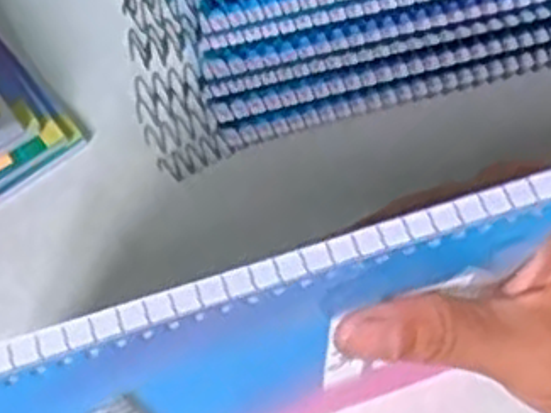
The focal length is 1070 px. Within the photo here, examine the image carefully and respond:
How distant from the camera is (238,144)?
413 millimetres

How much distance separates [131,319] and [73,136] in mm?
197

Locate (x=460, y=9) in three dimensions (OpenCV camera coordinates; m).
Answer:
(0.068, -0.073, 0.399)

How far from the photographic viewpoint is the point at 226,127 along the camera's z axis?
1.339ft

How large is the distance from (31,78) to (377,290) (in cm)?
20.8

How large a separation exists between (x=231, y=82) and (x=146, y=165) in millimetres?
50

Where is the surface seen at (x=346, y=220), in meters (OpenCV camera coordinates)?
(0.027, 0.006, 0.418)

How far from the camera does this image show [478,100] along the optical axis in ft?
1.39

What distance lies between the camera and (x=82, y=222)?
16.02 inches

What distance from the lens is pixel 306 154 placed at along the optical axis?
1.374 ft

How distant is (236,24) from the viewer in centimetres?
37.6

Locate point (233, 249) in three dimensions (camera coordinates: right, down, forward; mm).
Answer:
(-17, 17, 412)

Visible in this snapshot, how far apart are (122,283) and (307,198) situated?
0.08m

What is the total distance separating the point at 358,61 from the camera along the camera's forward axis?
1.327 ft

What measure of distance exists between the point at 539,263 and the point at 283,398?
87 mm

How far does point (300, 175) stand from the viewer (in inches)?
16.49

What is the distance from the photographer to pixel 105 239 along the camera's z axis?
40.4 cm

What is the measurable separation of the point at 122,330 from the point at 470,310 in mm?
99
